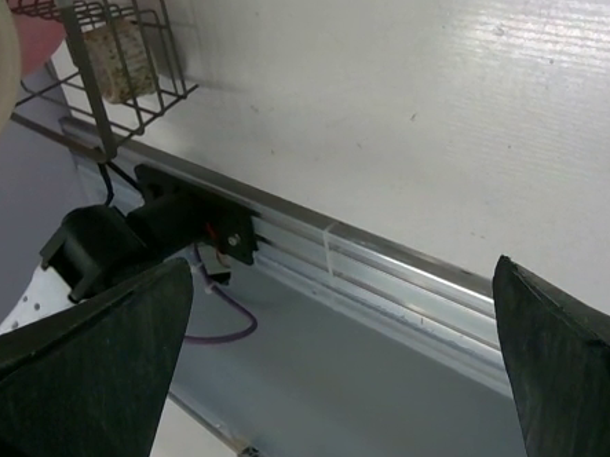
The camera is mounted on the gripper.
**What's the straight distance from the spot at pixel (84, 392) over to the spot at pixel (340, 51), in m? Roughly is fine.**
Approx. 0.31m.

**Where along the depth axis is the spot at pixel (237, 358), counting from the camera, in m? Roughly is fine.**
Approx. 0.76m.

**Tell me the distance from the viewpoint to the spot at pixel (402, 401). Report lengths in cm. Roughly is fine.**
Approx. 52cm.

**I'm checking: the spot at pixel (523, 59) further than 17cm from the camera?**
Yes.

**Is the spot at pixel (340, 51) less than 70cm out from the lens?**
Yes.

